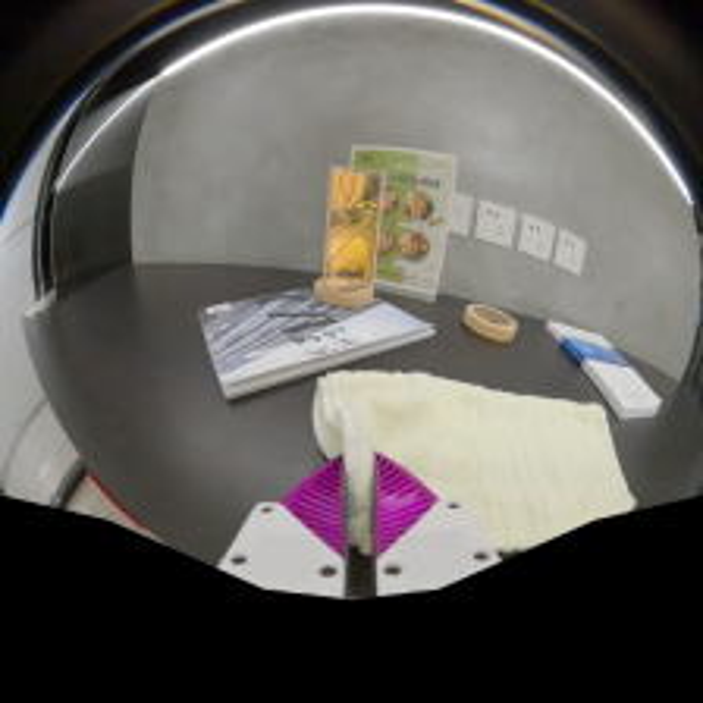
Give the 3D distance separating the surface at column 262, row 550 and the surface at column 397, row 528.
Best guess: 5.0 cm.
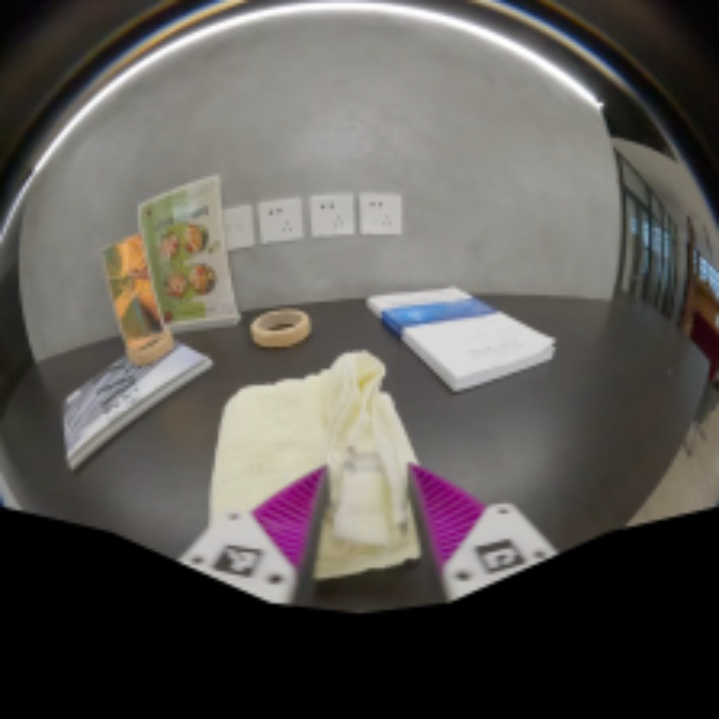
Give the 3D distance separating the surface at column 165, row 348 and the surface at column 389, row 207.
Best guess: 52.1 cm.
